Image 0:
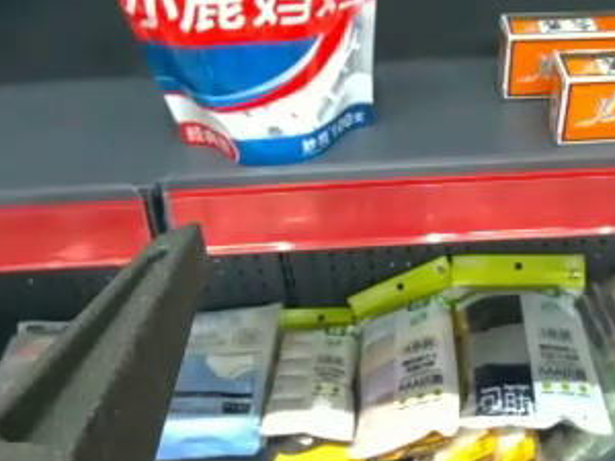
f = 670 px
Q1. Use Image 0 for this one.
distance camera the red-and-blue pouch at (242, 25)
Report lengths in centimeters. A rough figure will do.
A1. 37

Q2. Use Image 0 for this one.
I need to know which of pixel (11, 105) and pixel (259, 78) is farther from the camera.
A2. pixel (11, 105)

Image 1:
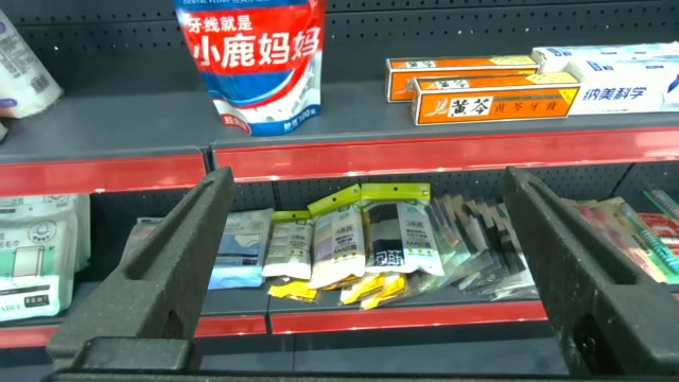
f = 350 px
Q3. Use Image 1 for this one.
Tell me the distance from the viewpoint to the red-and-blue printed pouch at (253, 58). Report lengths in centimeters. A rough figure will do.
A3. 35

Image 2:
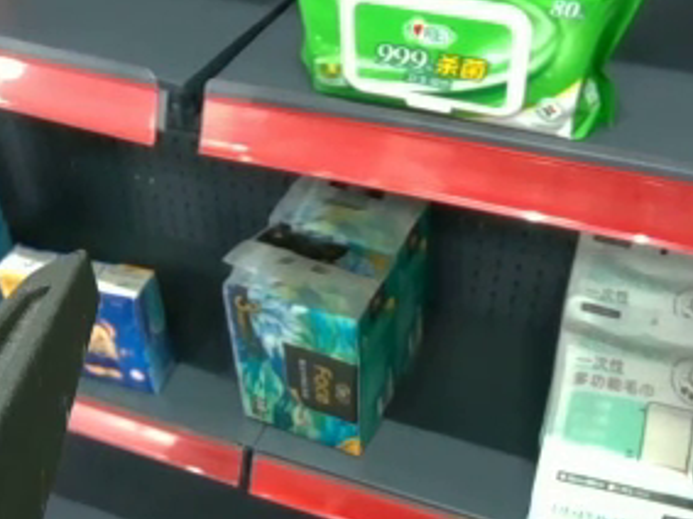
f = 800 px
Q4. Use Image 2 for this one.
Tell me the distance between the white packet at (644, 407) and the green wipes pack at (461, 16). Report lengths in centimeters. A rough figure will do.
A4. 43

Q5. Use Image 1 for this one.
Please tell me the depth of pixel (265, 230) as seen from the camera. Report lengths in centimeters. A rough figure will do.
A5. 81

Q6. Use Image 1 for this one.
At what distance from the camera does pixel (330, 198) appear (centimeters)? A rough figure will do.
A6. 83

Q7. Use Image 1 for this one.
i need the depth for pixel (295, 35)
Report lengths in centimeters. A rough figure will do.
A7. 35

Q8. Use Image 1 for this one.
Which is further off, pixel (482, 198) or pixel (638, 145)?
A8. pixel (482, 198)

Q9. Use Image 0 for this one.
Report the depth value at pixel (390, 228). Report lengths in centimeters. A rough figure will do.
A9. 40

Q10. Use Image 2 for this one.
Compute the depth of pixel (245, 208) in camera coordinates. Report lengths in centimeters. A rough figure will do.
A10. 91

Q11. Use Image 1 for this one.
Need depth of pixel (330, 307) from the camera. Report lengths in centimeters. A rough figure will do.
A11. 72

